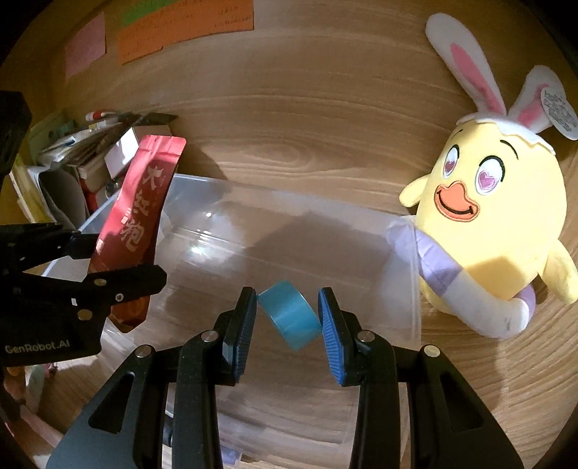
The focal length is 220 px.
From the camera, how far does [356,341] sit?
0.073 m

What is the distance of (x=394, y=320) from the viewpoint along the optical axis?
0.404 feet

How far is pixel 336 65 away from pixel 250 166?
16.0 centimetres

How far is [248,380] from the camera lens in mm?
138

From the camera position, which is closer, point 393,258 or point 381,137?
point 393,258

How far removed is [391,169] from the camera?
0.229 metres

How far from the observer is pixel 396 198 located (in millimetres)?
250

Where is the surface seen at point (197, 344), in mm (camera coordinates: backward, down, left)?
(-69, 37, 31)

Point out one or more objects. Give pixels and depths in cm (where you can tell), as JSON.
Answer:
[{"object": "blue tape roll", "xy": [289, 316], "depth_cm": 10.2}, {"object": "clear plastic storage bin", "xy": [224, 202]}]

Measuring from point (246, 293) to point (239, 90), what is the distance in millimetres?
216

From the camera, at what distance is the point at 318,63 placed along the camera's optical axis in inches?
6.58

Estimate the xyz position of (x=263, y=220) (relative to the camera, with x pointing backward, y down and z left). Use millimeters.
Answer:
(-193, -16, 18)

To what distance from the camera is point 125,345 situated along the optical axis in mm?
143

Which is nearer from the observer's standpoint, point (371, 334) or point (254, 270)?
point (371, 334)

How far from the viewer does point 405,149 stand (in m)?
0.207

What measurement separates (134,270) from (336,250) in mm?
156

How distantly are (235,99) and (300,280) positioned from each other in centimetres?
20.7

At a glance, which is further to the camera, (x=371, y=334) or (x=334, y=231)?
(x=334, y=231)
